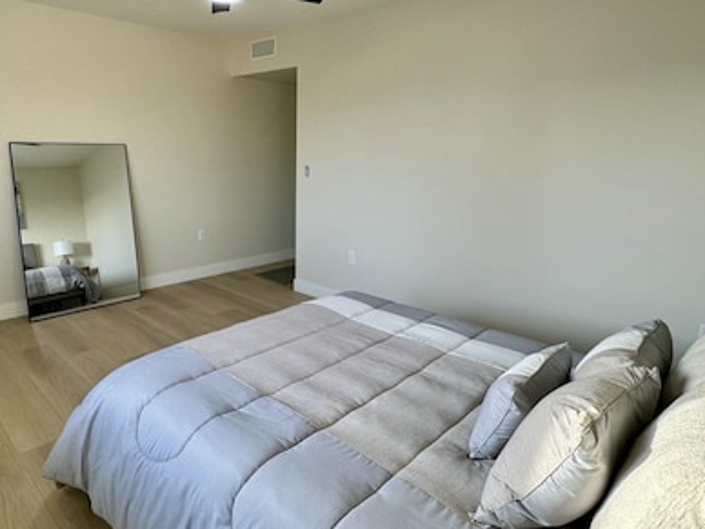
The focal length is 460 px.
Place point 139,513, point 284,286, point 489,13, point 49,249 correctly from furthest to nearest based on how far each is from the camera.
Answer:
1. point 284,286
2. point 49,249
3. point 489,13
4. point 139,513

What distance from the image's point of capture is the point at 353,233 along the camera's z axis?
401cm

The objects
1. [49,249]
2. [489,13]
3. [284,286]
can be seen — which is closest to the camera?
[489,13]

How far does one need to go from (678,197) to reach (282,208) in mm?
3947

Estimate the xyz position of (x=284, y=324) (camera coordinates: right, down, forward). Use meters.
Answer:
(-0.34, 0.27, 2.19)

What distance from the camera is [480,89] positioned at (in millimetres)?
3072

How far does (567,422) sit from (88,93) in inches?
165

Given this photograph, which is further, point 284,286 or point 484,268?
point 284,286

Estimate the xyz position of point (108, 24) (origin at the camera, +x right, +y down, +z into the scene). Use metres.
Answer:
(-2.14, -2.10, 3.61)

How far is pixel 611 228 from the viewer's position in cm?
278

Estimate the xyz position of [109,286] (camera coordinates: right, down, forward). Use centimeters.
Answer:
(-219, 18, 395)

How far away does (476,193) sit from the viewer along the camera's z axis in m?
3.23

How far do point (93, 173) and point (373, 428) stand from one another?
3.59 m

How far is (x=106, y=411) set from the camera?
1634 millimetres

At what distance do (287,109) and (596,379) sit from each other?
483 centimetres

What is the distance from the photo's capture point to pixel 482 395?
1.71 meters

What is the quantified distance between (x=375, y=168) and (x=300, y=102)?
1025mm

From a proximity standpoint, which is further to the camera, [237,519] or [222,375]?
[222,375]

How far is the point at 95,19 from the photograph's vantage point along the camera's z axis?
3.52 m

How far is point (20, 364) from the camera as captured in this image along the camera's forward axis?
9.28ft

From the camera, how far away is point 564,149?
285cm

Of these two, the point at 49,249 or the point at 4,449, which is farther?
the point at 49,249

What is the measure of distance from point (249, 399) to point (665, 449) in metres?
1.14
